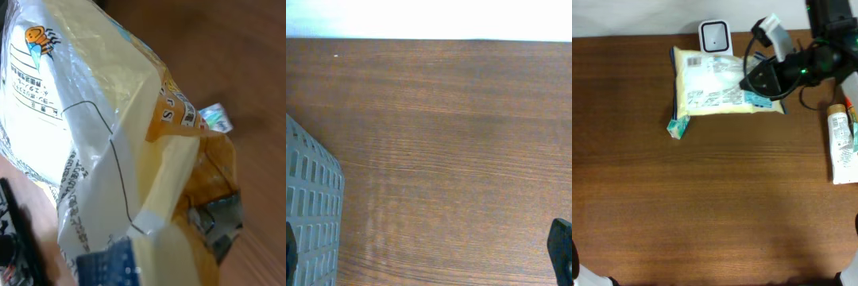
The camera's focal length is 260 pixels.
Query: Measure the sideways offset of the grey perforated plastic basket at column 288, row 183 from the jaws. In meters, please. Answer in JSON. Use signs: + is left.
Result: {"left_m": 0.128}
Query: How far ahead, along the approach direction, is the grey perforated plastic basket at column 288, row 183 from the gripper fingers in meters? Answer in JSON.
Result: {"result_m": 0.131}
